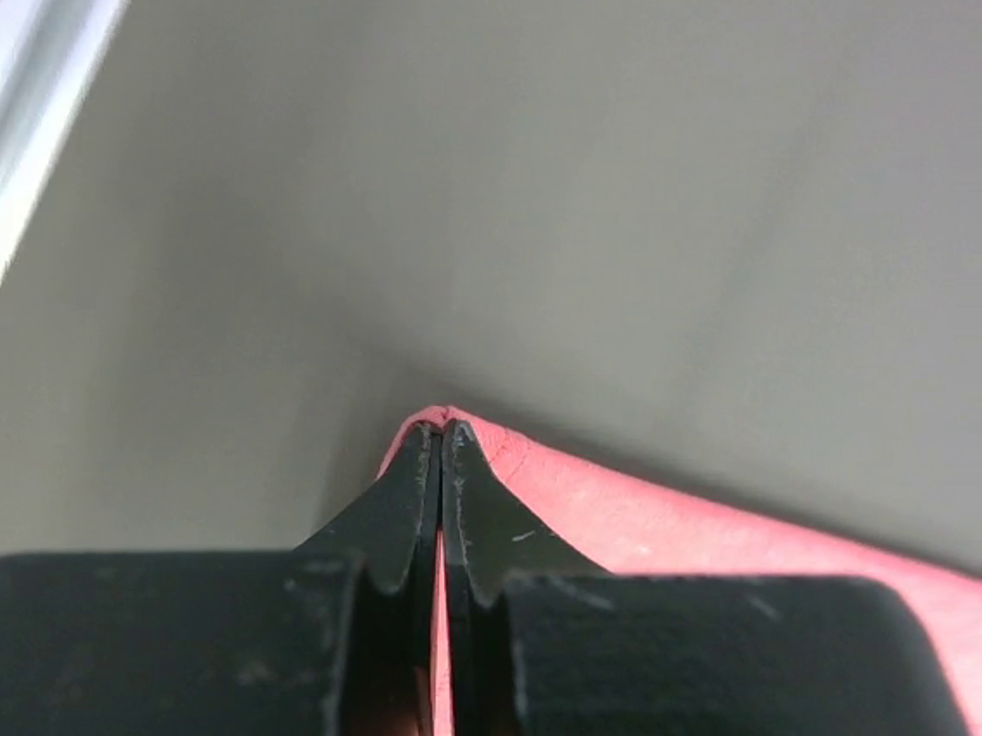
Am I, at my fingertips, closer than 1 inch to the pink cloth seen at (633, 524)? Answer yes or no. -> No
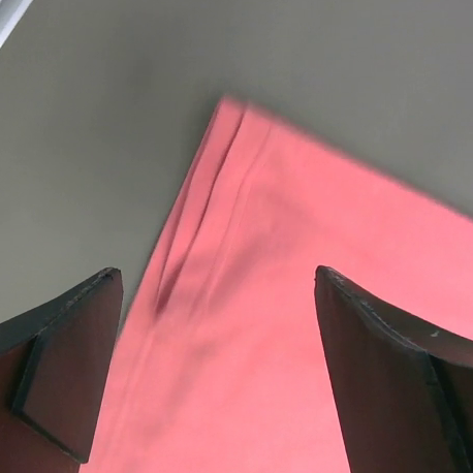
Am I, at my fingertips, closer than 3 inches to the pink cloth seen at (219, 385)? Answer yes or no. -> No
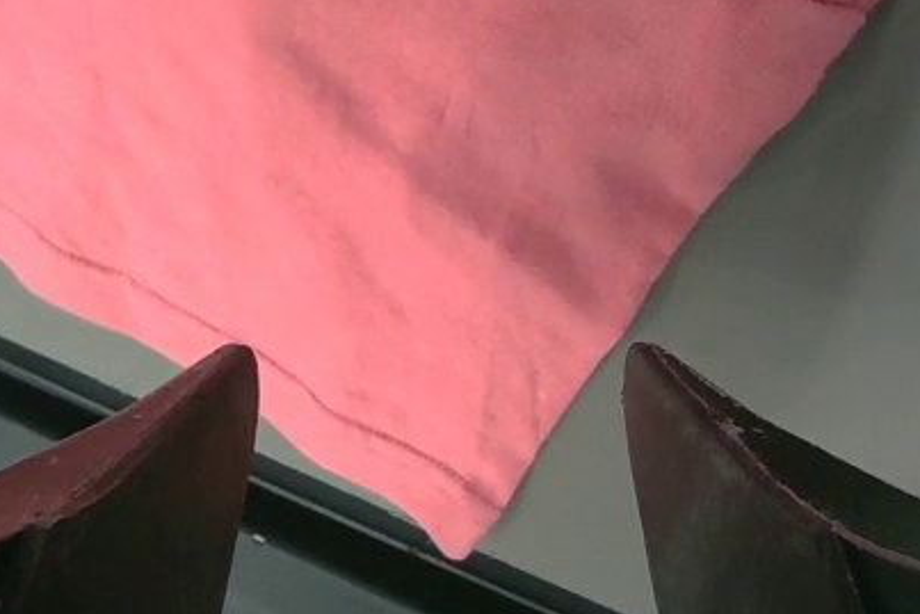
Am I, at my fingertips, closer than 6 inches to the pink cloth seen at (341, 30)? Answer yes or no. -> Yes
